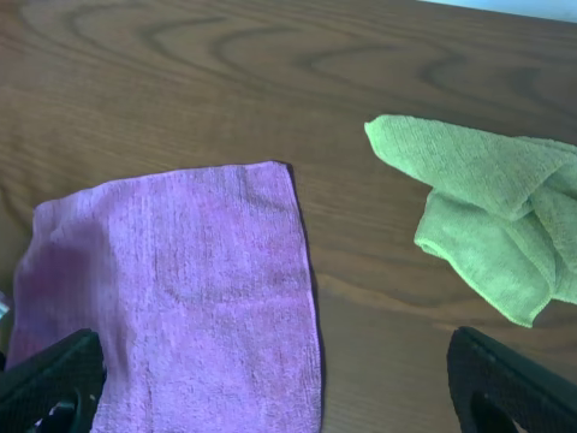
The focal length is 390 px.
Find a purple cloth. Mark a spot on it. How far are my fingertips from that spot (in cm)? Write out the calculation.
Where the fingertips would meet: at (268, 358), depth ~ 9.5 cm
Purple cloth: at (165, 264), depth ~ 39.9 cm
Forward = object depth - fingertip depth = 39.9 - 9.5 = 30.4 cm
Right of the fingertips ~ -10.6 cm
Down from the fingertips ~ 1.6 cm
Distance = sqrt(forward**2 + right**2 + down**2) = sqrt(30.4**2 + (-10.6)**2 + 1.6**2) = 32.2 cm
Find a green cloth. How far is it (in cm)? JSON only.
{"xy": [539, 221], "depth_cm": 34.4}
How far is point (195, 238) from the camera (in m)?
0.403
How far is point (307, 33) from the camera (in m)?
0.451
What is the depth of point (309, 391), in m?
0.356
